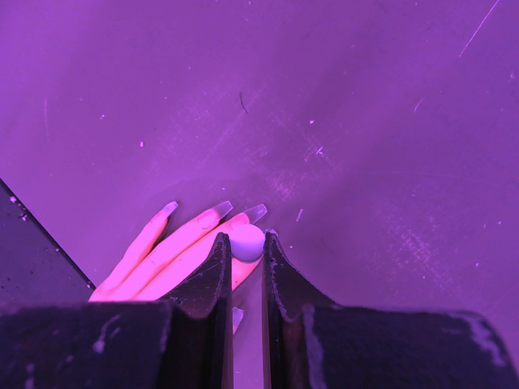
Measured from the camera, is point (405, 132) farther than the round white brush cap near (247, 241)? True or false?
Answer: true
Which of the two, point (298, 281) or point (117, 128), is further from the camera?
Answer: point (117, 128)
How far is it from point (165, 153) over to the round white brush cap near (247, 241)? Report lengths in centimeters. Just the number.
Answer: 10.5
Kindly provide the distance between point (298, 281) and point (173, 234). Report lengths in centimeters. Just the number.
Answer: 12.5
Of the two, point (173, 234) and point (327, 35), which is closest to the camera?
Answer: point (327, 35)
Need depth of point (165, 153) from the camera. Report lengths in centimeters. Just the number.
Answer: 20.5
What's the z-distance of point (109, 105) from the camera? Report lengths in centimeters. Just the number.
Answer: 21.3
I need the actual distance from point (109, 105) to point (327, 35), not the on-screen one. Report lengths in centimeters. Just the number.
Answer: 14.7
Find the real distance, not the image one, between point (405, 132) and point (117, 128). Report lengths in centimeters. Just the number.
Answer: 17.9
